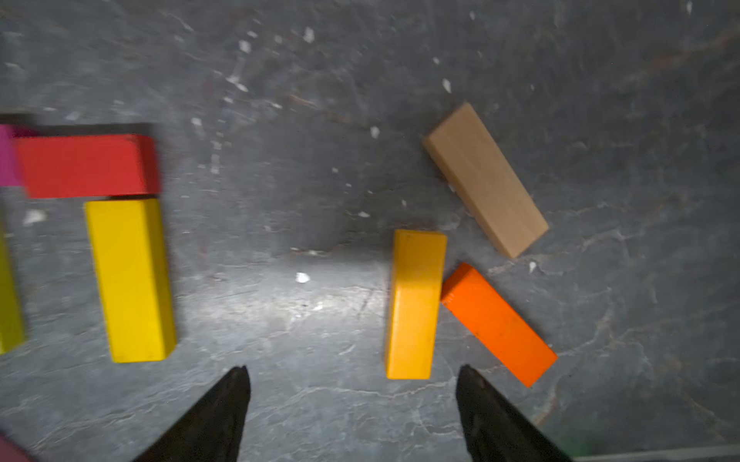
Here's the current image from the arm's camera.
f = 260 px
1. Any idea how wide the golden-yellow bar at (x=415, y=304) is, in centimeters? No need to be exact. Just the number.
3
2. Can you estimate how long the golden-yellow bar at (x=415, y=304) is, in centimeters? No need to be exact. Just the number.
9
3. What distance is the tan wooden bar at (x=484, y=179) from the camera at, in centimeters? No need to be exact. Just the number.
15
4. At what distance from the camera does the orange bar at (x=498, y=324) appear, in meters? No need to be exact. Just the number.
0.17
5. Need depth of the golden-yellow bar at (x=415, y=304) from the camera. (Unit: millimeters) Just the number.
164
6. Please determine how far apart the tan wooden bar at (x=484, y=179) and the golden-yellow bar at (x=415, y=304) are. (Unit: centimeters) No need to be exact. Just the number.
8
